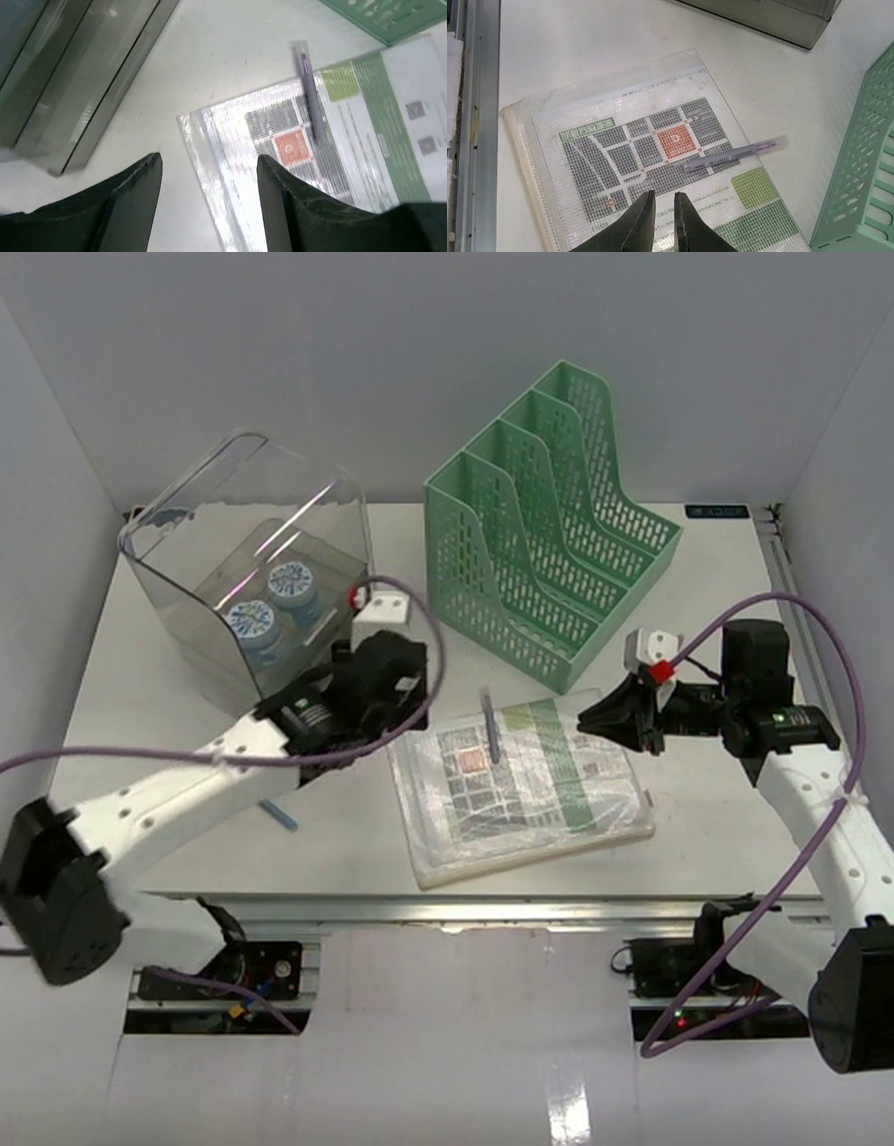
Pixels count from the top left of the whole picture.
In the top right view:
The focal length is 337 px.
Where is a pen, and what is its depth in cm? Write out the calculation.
Position in the image: (734, 154)
Opposite edges: (681, 168), (787, 141)
Span in the image = sqrt((787 - 681)^2 + (168 - 141)^2) = 109 px
Real span ≈ 12.6 cm
Distance = focal length * real span / span in the image = 337 * 12.6 / 109 = 39.0 cm
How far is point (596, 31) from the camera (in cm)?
42.5
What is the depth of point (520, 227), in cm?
32.0
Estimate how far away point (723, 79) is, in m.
0.409
